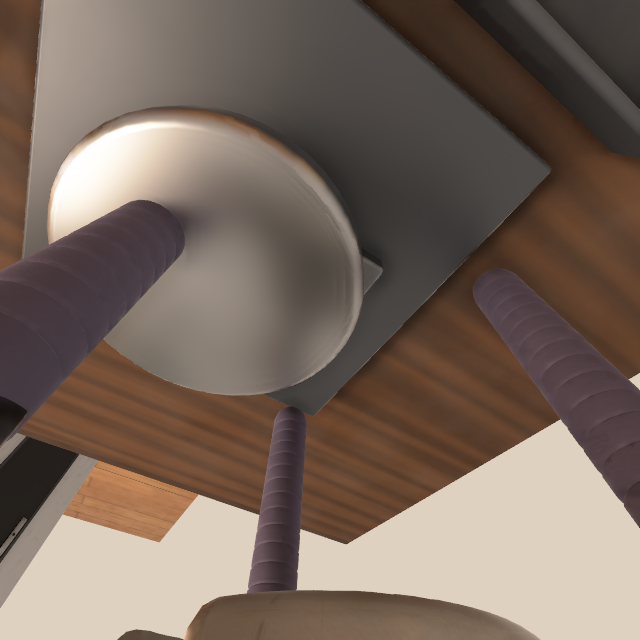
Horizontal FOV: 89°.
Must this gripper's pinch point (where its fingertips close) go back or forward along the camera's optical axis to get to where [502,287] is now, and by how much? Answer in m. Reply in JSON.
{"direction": "back", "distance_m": 0.029}

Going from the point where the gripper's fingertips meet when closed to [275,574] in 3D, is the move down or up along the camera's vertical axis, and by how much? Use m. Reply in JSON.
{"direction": "down", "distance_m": 0.089}

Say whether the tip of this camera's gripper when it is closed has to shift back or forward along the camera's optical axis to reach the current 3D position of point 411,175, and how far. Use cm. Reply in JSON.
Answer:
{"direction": "back", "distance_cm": 2.7}

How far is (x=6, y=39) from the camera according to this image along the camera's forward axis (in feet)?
0.372

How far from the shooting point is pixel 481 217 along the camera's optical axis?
0.121 meters

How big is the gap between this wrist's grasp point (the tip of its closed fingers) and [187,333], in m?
0.059

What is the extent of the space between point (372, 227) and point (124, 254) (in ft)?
0.292

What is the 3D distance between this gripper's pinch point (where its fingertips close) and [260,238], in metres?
0.063

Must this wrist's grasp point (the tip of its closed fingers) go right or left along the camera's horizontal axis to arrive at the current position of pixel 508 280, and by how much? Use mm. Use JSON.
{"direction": "right", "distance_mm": 62}

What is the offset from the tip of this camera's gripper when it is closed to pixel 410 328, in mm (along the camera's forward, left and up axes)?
(32, -45, -8)

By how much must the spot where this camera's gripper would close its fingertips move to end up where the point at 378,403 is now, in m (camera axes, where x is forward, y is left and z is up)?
(0.067, -0.034, -0.057)

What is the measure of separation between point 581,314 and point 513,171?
0.095m

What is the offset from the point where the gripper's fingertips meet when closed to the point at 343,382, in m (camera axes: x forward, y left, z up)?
(0.033, -0.009, -0.037)

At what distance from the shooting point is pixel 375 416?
0.706 ft

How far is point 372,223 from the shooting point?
125mm

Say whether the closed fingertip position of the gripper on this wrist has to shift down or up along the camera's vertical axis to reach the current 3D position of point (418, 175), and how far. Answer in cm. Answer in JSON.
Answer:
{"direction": "up", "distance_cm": 4.7}

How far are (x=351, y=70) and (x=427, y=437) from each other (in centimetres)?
21.1

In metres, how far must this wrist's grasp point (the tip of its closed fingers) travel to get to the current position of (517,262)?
0.090

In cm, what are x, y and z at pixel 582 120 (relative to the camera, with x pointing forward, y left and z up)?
(11.4, -9.1, 6.9)

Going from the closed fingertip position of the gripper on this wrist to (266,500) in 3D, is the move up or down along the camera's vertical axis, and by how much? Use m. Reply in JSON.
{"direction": "down", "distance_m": 0.076}
